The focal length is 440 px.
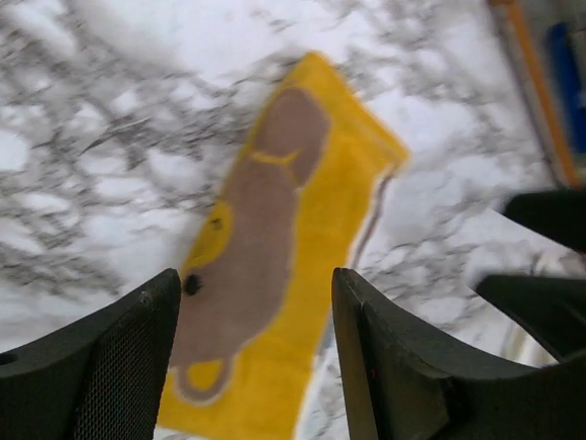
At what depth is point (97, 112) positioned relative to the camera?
9.32 inches

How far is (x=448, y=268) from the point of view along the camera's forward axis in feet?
1.378

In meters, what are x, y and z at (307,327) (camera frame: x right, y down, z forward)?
(0.010, 0.074, 0.304)

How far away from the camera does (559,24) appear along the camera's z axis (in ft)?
1.655

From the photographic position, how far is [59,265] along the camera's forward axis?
0.742 ft

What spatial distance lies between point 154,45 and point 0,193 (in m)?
0.119

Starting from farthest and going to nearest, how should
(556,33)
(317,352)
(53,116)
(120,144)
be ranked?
(556,33) > (317,352) > (120,144) > (53,116)

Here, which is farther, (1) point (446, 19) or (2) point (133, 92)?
(1) point (446, 19)

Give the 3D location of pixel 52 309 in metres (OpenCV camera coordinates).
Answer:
(-0.127, 0.047, 0.225)

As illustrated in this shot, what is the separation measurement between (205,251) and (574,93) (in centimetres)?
48.8

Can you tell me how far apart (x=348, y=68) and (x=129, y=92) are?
0.173m

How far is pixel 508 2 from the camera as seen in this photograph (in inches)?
17.19

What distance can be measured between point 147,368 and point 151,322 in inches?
0.44

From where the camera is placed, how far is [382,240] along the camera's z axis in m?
0.368

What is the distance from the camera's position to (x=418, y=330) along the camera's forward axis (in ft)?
0.303

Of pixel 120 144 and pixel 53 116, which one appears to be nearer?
pixel 53 116

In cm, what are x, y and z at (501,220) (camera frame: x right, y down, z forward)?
(22.2, 0.0, 47.3)

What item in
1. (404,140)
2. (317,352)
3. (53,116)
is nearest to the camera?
(53,116)

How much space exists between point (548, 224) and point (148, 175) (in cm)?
22.7

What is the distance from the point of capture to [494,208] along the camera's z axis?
466 millimetres

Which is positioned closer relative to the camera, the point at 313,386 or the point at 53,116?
the point at 53,116

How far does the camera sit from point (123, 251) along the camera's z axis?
0.806 ft

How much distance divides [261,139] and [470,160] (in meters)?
0.258
